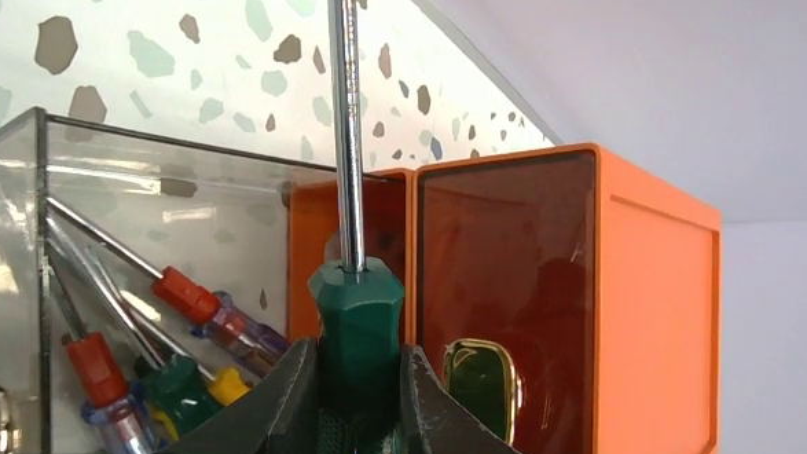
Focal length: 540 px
How far should you strafe to line up with the orange box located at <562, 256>? -> 2.5 in to the right or so.
Test item: indicate whether the small screwdriver located at <253, 343> is located left or right of the gripper. -> Should be left.
How far must the fingertips go to be at the green-handled screwdriver located at <358, 295>? -> About 1.0 in.
